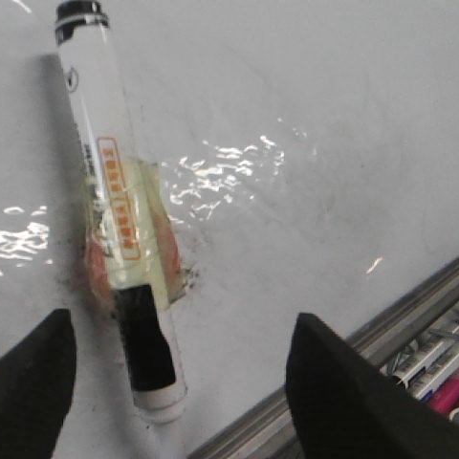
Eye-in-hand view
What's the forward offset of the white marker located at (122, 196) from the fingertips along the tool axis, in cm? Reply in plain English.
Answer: Depth-wise, along the approach, the white marker located at (122, 196) lies in front of the fingers by 2.0 centimeters.
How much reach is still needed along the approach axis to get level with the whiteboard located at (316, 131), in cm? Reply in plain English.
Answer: The along-axis distance from the fingertips to the whiteboard located at (316, 131) works out to 11.1 centimeters.
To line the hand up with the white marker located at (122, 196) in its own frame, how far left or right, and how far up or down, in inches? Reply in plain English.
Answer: To center the white marker located at (122, 196) on the tool axis, the gripper moves 0.6 inches to the left and 1.2 inches up.
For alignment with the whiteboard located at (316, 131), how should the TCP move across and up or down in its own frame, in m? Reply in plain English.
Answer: The sideways and vertical offset from the gripper's axis to the whiteboard located at (316, 131) is 0.060 meters to the right and 0.031 meters up.
